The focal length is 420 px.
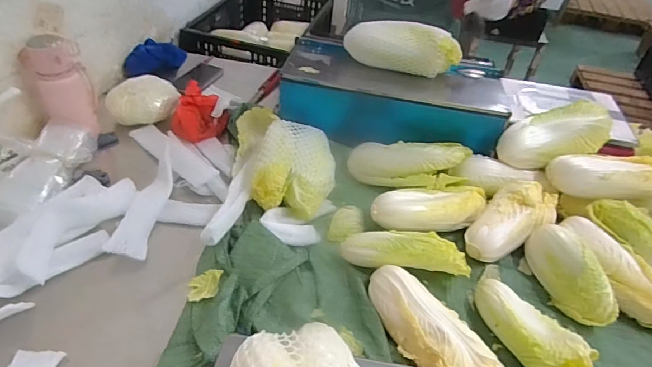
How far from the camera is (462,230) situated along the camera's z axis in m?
0.799

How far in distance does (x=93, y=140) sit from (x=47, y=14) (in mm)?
256

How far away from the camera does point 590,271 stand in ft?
2.218

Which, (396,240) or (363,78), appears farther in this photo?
(363,78)

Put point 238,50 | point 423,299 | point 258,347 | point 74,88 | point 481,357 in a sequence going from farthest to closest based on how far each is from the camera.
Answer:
point 238,50
point 74,88
point 423,299
point 481,357
point 258,347

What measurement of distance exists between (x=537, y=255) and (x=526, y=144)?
238 millimetres

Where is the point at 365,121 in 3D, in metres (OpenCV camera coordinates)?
(0.095, -0.147, 1.006)

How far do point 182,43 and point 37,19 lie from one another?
22.23 inches

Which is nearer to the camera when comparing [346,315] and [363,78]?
[346,315]

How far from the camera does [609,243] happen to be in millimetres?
736

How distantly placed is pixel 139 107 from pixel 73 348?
0.530 meters

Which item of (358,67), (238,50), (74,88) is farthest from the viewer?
(238,50)

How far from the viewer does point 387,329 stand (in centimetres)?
62.9

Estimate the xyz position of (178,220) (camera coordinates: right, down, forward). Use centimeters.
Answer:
(-27.1, 6.8, 78.0)

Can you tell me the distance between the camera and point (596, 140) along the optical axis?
34.37 inches

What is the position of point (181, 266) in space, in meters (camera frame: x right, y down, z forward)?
(-0.240, 0.138, 0.703)

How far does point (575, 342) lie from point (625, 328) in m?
0.200

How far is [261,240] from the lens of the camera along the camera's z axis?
71.4 cm

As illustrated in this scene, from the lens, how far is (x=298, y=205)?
780 mm

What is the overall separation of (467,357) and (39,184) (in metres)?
0.756

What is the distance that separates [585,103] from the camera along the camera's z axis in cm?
89.9

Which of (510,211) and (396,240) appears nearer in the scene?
(396,240)

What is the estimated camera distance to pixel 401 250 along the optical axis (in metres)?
0.675
